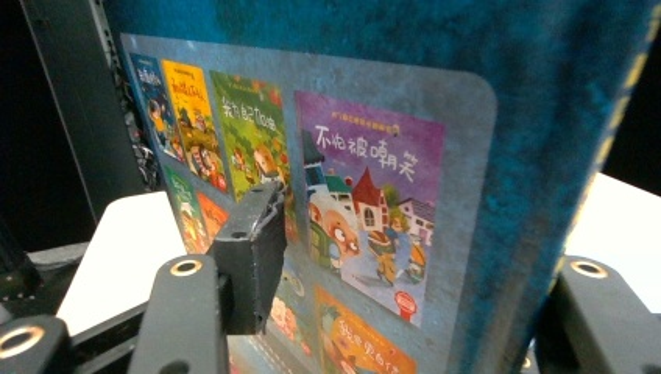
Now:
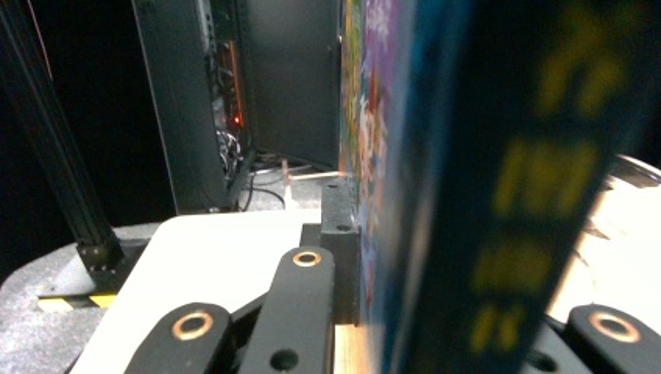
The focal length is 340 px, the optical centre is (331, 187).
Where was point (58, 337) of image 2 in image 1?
out of view
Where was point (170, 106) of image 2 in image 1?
[79, 123]
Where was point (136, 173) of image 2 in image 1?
[49, 192]
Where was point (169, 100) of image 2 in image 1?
[77, 116]
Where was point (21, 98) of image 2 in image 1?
out of view
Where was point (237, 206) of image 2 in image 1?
hidden
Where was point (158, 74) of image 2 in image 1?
[63, 91]
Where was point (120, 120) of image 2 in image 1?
[26, 139]
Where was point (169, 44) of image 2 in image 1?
[70, 61]
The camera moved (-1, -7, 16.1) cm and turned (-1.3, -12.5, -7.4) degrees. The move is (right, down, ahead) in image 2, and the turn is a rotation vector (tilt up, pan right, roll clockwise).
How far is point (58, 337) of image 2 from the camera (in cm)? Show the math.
Same point in image 1: out of view, so can't triangulate
Depth by eye ≈ 103.5 cm
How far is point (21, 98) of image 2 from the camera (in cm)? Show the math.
Same point in image 1: out of view, so can't triangulate
Depth by eye ≈ 92.9 cm
